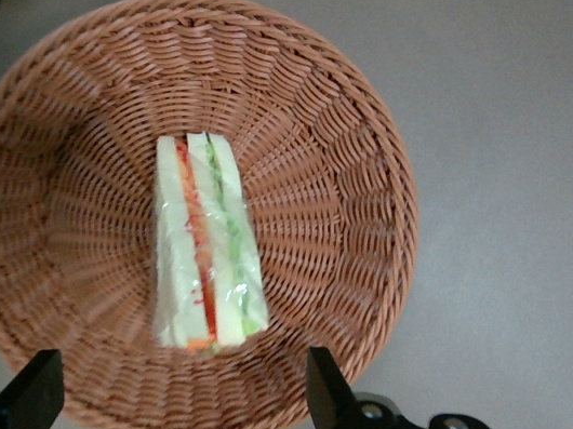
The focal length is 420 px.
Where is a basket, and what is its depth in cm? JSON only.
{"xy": [21, 168], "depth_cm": 28.4}
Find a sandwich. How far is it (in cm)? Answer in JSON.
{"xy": [203, 243], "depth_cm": 23.2}
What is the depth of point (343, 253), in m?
0.303
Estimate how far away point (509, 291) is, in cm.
31.7
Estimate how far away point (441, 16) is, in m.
0.294
